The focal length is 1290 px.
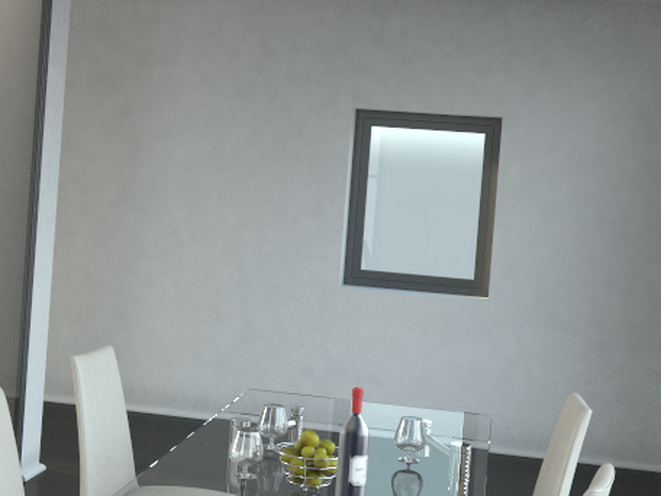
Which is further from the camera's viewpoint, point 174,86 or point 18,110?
point 174,86

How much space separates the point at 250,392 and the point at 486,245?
329cm

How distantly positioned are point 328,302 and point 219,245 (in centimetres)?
76

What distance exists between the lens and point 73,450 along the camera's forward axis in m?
6.92

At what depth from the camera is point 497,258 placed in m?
7.76

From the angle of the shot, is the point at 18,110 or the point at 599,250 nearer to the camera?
the point at 18,110

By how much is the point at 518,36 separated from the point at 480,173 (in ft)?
2.83

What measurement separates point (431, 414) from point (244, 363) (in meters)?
3.29

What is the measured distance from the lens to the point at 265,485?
3.58 meters

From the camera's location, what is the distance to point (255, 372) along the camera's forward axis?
8005 millimetres

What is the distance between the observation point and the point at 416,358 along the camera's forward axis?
25.8 ft

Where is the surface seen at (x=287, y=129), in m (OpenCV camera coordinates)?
(-0.26, -0.73, 7.90)

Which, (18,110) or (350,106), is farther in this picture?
(350,106)

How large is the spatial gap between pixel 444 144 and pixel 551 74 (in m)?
0.78

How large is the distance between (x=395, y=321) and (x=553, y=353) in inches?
37.3

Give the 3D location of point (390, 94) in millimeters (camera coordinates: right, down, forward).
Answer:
(362, -927, 7796)

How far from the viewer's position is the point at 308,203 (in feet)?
25.9

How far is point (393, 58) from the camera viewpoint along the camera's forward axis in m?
7.79

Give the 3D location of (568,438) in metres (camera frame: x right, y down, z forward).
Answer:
(0.71, 0.57, 3.91)

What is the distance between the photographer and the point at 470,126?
7942mm

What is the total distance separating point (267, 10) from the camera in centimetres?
788
